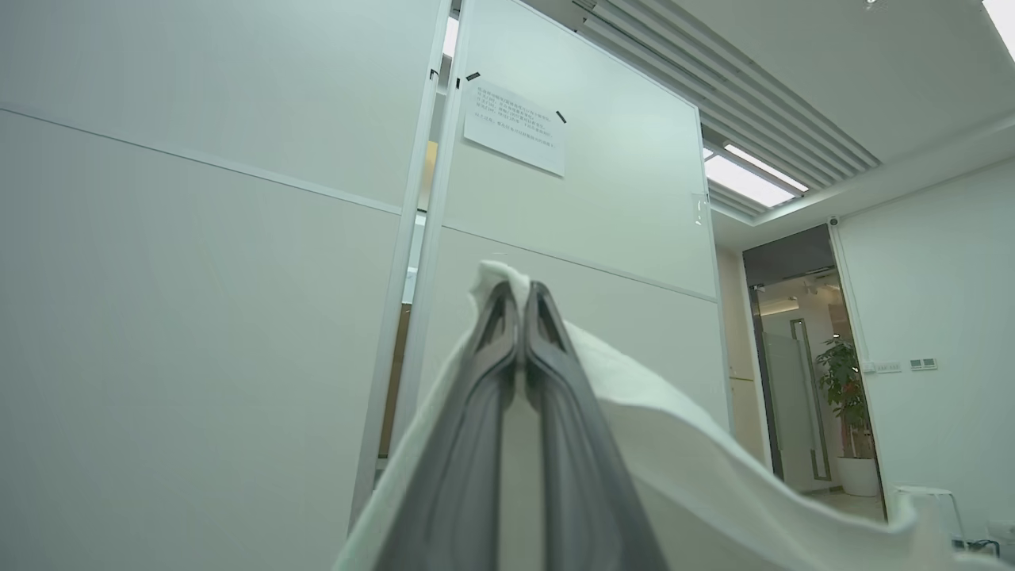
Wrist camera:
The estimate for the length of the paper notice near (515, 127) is 31.1 centimeters.
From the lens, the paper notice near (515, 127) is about 103.1 centimeters away.
